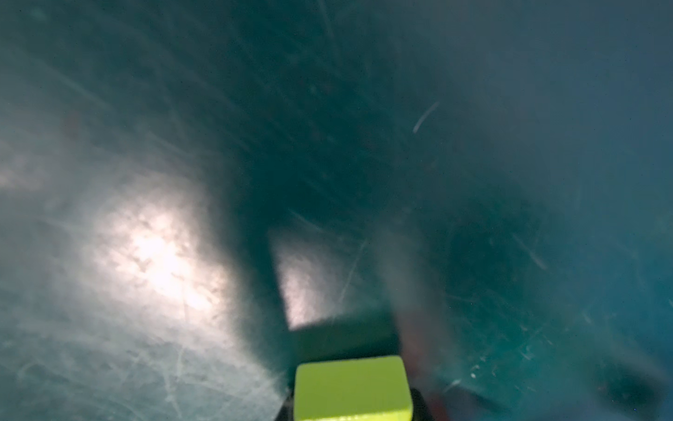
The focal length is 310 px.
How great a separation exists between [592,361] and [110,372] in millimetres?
158

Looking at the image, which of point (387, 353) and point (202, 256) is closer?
point (202, 256)

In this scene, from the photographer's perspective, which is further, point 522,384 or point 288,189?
point 522,384

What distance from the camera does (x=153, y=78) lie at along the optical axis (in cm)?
4.9

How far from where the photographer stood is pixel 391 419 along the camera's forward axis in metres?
0.079

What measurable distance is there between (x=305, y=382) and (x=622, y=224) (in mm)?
93

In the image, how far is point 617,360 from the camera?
11.7 centimetres

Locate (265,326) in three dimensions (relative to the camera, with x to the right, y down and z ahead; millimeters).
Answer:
(-17, 27, 79)

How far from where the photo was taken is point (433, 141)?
6.0 cm

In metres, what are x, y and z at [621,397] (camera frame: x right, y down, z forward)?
(0.130, 0.079, 0.135)

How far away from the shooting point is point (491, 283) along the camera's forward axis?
8.3 cm

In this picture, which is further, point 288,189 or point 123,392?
point 123,392

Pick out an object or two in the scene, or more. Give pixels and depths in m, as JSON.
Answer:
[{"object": "lime green block", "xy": [352, 409], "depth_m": 0.079}]

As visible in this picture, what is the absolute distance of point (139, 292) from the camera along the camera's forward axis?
68mm

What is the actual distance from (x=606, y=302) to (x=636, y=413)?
4.11 inches

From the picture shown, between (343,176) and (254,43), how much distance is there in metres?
0.026

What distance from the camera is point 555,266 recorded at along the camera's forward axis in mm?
84

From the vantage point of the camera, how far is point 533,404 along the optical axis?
12.5 cm
